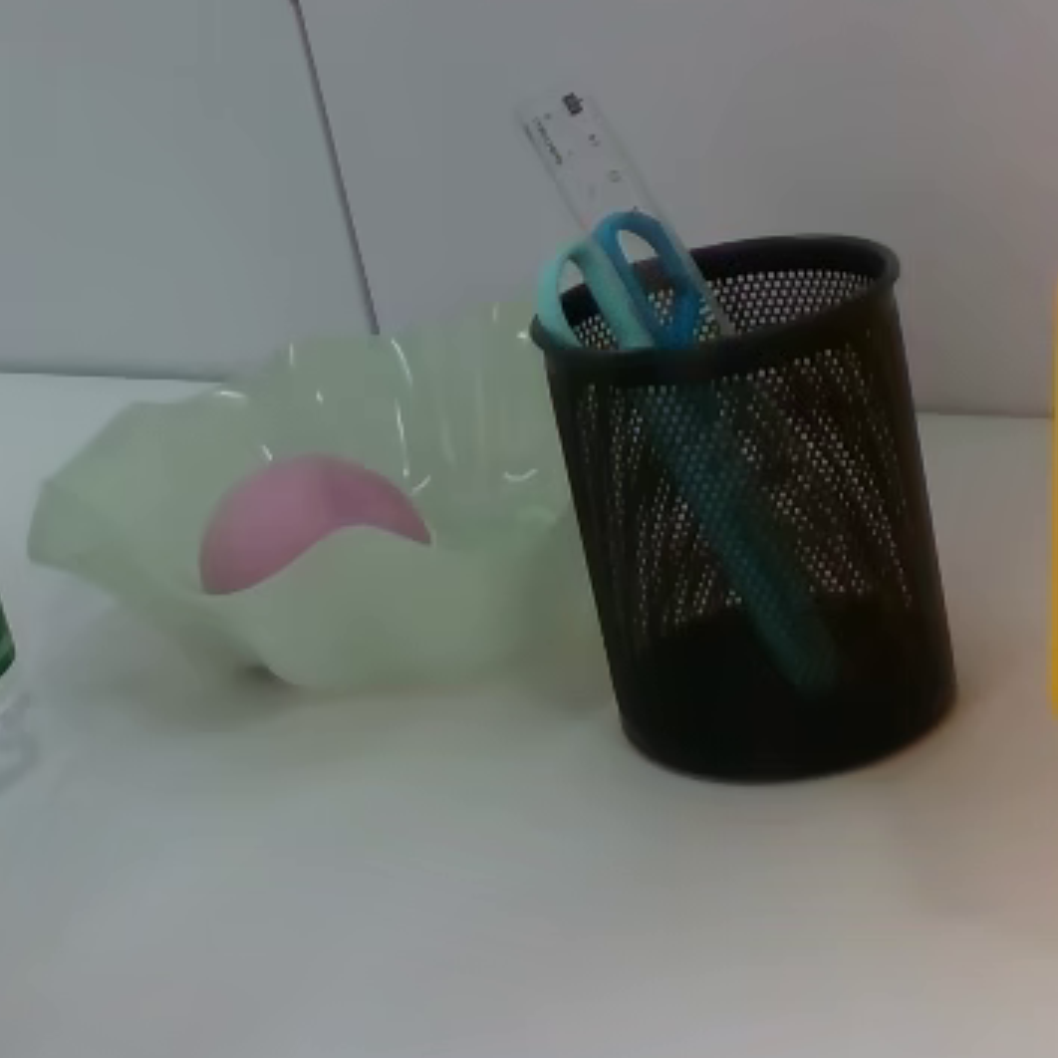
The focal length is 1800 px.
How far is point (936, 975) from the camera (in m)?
0.337
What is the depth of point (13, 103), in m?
0.869
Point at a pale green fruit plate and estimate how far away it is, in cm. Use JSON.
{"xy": [440, 404], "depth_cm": 63.3}
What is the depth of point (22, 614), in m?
0.621
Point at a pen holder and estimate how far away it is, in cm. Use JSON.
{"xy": [766, 434], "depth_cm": 38.4}
